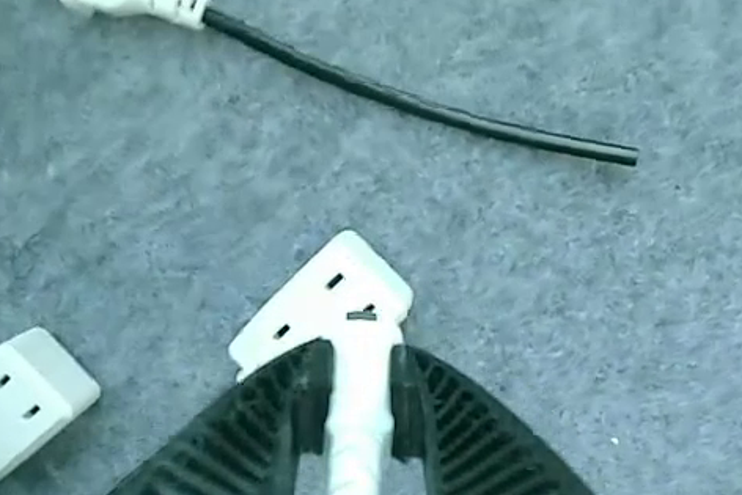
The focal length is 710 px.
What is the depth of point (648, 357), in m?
0.220
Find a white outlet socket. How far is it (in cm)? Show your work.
Position in the image: (348, 277)
Opposite edges: (249, 321), (394, 269)
Span in the image = sqrt((394 - 249)**2 + (321 - 269)**2) = 154 px
True span ~ 4.5 cm
Depth = focal length * true span / span in the image = 710 * 4.5 / 154 = 20.7 cm
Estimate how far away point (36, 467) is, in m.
0.230
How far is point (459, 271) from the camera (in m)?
0.220
